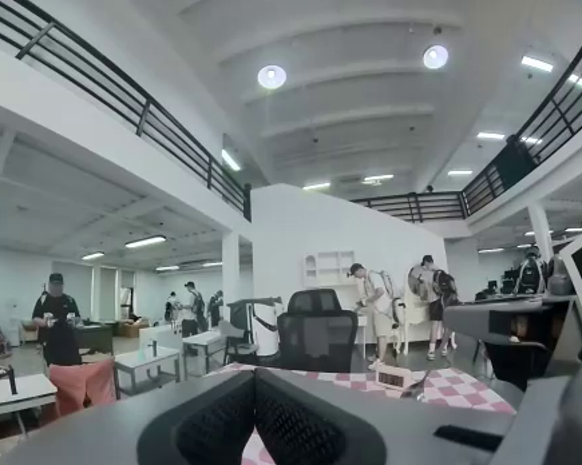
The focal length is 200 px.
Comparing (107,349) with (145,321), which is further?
(145,321)

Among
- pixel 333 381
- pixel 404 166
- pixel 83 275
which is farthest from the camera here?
pixel 404 166

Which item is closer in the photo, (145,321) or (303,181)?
(145,321)

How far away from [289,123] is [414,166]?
19.022 ft

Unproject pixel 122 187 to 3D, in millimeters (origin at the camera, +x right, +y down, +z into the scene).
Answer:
(-2251, -720, 2219)

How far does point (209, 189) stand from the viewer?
344.6 cm

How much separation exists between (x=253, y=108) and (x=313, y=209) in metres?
3.655

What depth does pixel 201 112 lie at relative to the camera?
150.78 inches

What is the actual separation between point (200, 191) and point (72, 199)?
202.4cm

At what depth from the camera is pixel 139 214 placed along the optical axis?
2592mm

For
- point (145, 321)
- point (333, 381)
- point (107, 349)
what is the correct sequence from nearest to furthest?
point (333, 381)
point (107, 349)
point (145, 321)

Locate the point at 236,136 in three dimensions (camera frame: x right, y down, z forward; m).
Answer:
(-1.337, -2.523, 5.026)

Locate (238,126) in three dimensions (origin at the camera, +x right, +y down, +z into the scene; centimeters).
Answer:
(-126.8, -283.0, 504.1)

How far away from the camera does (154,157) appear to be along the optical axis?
2.010 metres

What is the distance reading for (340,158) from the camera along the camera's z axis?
26.782ft

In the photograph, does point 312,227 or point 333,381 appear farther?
point 312,227

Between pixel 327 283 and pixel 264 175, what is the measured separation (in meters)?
4.514

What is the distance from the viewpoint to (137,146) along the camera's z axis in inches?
69.27

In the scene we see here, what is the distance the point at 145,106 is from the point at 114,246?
4278mm

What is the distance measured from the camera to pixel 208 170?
11.549ft

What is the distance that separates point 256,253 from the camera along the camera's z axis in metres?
4.580

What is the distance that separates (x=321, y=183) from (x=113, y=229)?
8.203 metres

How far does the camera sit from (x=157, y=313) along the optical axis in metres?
6.198
